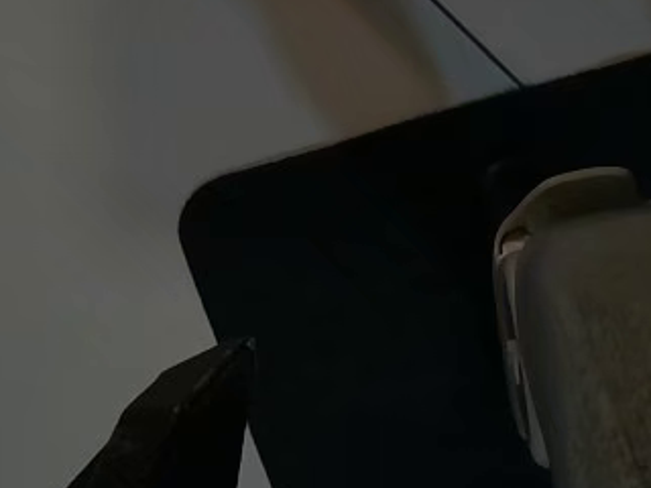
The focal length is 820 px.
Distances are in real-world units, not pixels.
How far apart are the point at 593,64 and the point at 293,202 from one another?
0.798 feet

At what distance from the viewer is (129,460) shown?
3.25 inches

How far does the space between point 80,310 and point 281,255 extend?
159mm

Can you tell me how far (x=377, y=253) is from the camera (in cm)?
62.1

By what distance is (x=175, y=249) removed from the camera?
63.3cm

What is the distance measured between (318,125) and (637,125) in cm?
23.7

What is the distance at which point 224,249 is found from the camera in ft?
2.069

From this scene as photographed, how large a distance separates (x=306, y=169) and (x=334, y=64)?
8.0 cm

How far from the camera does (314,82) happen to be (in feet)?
1.980

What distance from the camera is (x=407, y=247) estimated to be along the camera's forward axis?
2.030ft

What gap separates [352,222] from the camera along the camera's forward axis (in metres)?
0.619

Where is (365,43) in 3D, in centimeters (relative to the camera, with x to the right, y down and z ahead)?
(3.0, -14.4, 59.5)

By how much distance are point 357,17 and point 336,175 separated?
0.115 m

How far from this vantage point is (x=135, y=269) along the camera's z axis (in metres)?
0.638

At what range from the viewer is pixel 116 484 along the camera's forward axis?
0.080m

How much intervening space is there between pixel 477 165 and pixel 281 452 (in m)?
0.274

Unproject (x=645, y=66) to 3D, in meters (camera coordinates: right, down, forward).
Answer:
(0.235, -0.131, 0.577)

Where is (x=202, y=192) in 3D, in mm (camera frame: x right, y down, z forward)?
(-89, -38, 624)
